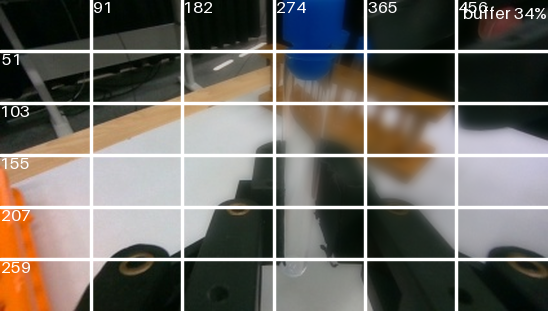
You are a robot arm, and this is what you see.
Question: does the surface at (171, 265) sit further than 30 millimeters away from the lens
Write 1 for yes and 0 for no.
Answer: 1

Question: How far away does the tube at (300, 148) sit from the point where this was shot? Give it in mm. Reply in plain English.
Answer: That's 78 millimeters.

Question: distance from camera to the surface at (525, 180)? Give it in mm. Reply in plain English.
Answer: Roughly 311 millimeters from the viewpoint.

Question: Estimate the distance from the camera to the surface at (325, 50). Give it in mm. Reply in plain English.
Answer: I'd say 63 millimeters.

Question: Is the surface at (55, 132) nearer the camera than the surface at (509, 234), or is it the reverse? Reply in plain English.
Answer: The surface at (509, 234) sits closer.

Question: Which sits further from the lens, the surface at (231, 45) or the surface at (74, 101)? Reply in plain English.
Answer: The surface at (231, 45) sits farther back.

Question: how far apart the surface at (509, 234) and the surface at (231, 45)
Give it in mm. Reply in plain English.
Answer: About 2524 millimeters.

